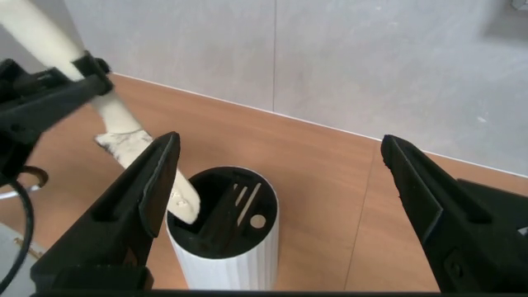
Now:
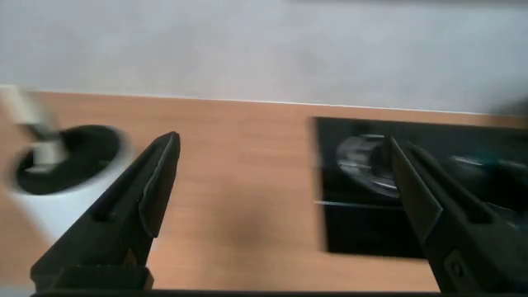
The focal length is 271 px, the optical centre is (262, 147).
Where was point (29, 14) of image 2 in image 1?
[194, 28]
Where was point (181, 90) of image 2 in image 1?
[317, 120]
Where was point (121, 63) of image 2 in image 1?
[263, 84]
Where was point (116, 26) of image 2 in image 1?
[270, 48]
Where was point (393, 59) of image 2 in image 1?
out of view
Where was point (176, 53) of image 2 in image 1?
[324, 83]
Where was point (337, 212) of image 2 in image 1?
out of view
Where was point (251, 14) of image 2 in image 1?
[434, 55]
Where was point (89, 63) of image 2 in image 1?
[232, 78]
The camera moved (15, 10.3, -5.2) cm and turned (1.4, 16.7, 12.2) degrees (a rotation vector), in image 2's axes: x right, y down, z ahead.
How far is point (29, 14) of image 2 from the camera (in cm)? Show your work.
Same point in image 1: (194, 28)
Lens distortion: small
Without the rotation = (194, 28) rotated by (-1.4, -16.7, -12.2) degrees = (75, 48)
Parallax in x = 75 - 29 = 46 px
Pixels from centre = 75 - 262 = -187 px
Depth = (focal length * move right - pixels from centre * move ahead) / parallax = (271 * 15 - (-187) * (-5.2)) / 46 = (4065 - 972.4) / 46 = 3092.6 / 46 = 67.2 cm
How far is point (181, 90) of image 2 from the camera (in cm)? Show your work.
Same point in image 1: (317, 120)
Lens distortion: small
Without the rotation = (317, 120) rotated by (-1.4, -16.7, -12.2) degrees = (232, 124)
Parallax in x = 232 - 181 = 51 px
Pixels from centre = 232 - 262 = -30 px
Depth = (focal length * move right - pixels from centre * move ahead) / parallax = (271 * 15 - (-30) * (-5.2)) / 51 = (4065 - 156) / 51 = 3909 / 51 = 76.6 cm
